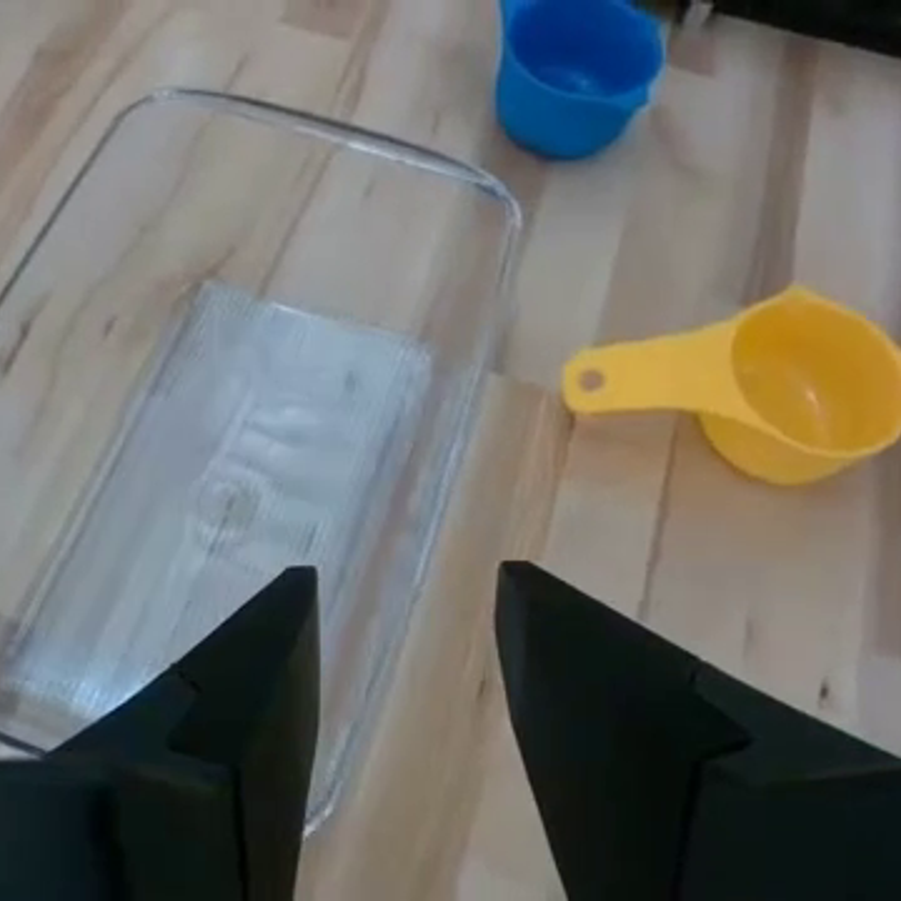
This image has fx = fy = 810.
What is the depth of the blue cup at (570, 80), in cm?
39.7
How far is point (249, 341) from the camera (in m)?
0.38
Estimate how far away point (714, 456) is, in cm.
36.2
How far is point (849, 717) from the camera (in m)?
0.32
